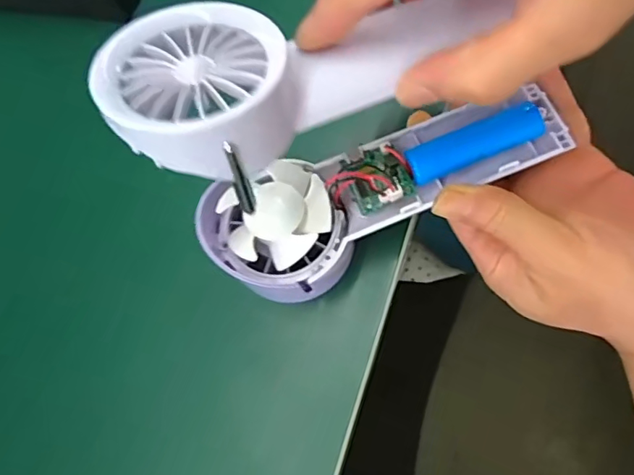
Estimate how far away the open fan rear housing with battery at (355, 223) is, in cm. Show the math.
Edge pixels: (211, 257), (573, 138)
Real span ≈ 17.7 cm
Span in pixels = sqrt((573 - 211)^2 + (257 - 138)^2) = 381 px
Focal length ≈ 540 px
Depth = focal length * real span / span in pixels = 540 * 17.7 / 381 = 25.1 cm
